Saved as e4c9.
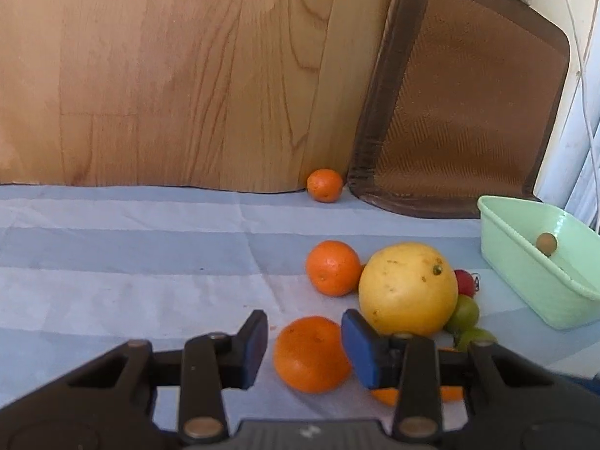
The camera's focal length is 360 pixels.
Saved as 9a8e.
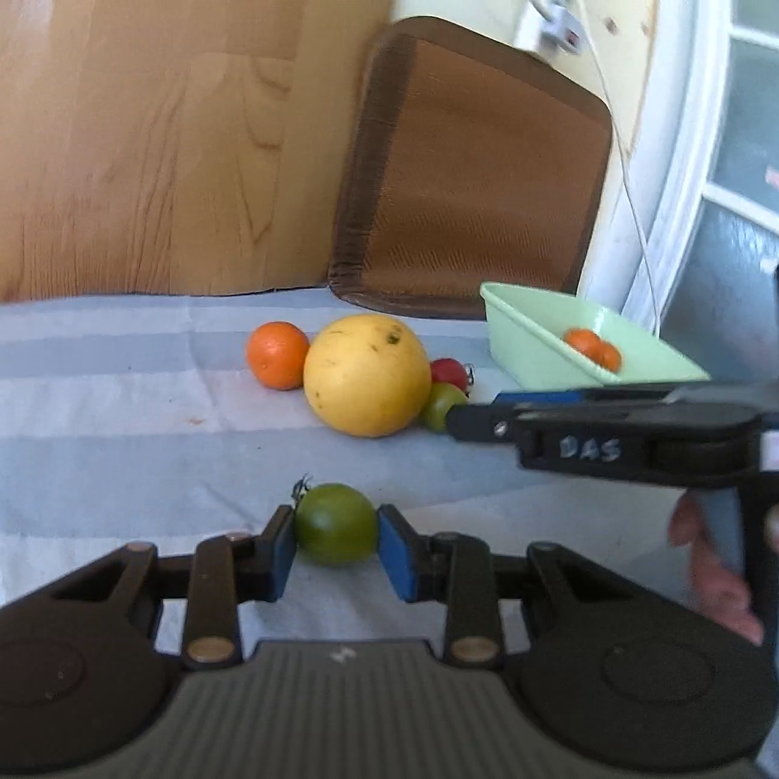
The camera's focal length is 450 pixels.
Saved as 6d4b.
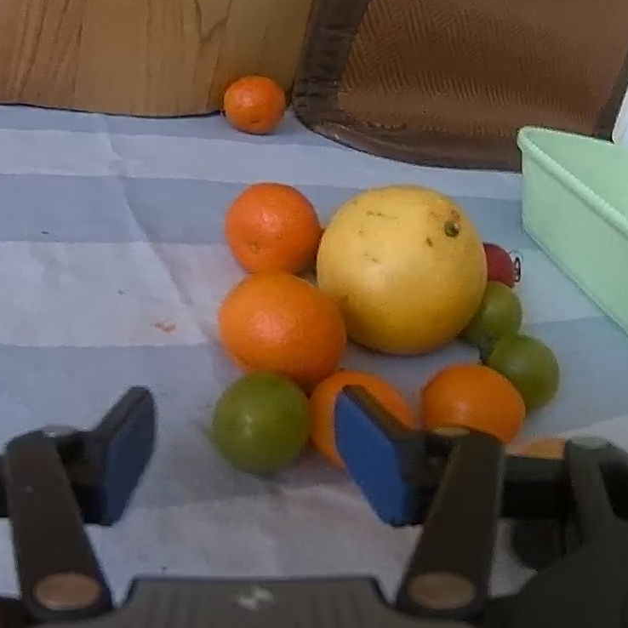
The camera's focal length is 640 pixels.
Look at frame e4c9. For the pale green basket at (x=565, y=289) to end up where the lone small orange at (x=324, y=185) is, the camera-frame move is 18.5 centimetres left, 9.6 centimetres up and 16.0 centimetres forward.
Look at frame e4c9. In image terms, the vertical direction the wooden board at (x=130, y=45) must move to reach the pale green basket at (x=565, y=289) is down.
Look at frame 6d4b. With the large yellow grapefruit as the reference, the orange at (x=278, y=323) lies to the left in the picture.
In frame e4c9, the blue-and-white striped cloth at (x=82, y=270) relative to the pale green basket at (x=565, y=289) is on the left.
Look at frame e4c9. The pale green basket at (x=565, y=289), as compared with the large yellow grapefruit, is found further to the right in the image.
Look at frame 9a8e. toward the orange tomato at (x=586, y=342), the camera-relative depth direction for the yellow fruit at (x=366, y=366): farther
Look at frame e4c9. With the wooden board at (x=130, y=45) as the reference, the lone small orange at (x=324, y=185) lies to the right in the picture.
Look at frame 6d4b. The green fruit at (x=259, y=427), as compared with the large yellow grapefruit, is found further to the left in the image.
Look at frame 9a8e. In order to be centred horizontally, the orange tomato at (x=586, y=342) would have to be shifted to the left.
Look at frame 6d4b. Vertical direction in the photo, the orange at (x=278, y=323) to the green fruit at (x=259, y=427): down.
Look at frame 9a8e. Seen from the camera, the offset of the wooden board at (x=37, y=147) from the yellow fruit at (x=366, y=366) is 26.8 centimetres left, 20.2 centimetres up and 5.7 centimetres forward.
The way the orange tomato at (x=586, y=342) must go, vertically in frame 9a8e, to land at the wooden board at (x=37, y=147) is up.
